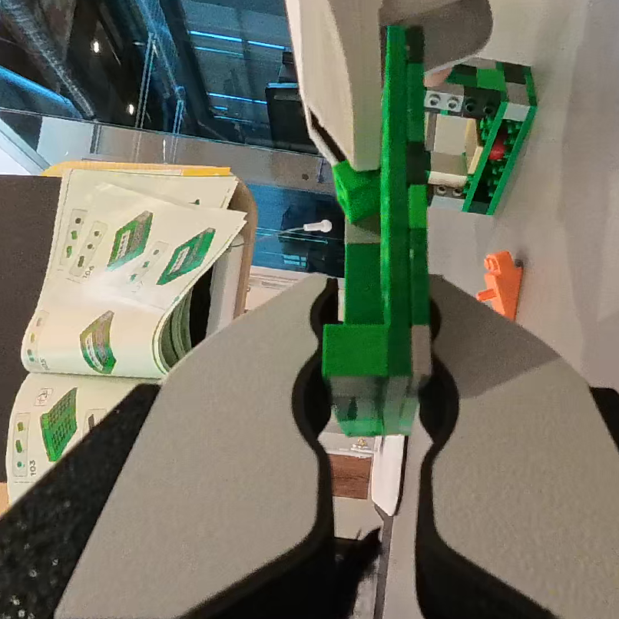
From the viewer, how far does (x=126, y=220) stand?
0.580 metres

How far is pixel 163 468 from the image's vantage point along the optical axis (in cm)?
8.2

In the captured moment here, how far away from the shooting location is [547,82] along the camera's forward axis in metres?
0.251

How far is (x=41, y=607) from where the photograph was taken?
6.7cm

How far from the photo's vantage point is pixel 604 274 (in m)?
0.175

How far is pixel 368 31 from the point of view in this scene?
13.0 cm

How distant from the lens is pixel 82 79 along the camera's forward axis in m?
4.786

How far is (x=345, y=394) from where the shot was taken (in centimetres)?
10.0
